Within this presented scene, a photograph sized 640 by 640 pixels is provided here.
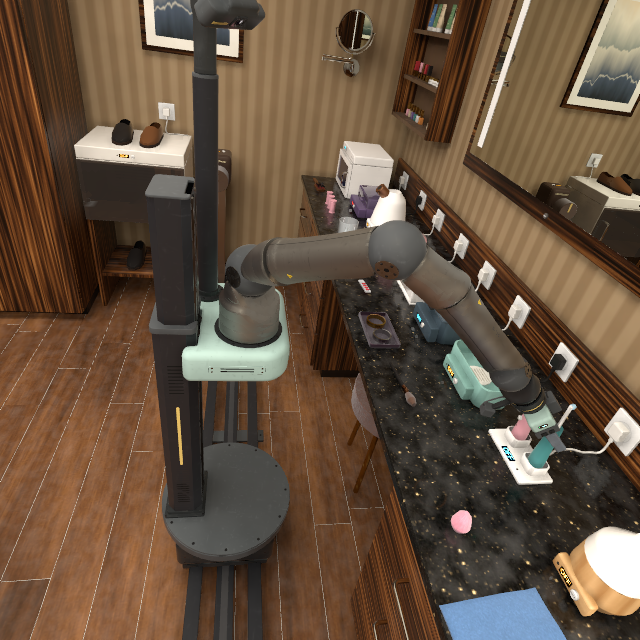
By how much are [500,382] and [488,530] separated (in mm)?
317

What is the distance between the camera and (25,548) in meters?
1.470

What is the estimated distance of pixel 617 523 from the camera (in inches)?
38.11

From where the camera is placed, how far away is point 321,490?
179.8cm

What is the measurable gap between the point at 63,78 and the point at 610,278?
7.837 feet

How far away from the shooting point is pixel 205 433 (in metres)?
1.905

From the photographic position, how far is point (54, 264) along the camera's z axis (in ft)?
7.358

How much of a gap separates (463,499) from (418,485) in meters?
0.099

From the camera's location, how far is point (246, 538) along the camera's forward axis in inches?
53.37

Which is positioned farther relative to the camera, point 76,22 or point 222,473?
point 76,22

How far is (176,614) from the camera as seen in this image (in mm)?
1374

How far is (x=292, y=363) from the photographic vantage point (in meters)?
2.416

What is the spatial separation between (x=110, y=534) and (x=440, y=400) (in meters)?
1.232

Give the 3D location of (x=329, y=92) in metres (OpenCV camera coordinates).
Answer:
(0.053, -1.271, 2.468)

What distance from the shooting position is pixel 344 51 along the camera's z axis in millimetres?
2361

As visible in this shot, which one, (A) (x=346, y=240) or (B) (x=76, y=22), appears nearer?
(A) (x=346, y=240)

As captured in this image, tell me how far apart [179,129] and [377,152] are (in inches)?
43.88

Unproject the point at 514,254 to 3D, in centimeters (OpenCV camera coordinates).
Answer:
(69.7, -23.5, 158.3)

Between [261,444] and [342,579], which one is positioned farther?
[261,444]

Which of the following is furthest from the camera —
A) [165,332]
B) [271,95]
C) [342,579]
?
[271,95]

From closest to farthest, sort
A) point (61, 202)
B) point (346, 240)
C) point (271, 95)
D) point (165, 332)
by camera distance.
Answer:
point (346, 240) → point (165, 332) → point (61, 202) → point (271, 95)

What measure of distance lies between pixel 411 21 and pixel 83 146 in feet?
5.772

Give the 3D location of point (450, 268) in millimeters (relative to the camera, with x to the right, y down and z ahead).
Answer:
(217, -86, 735)
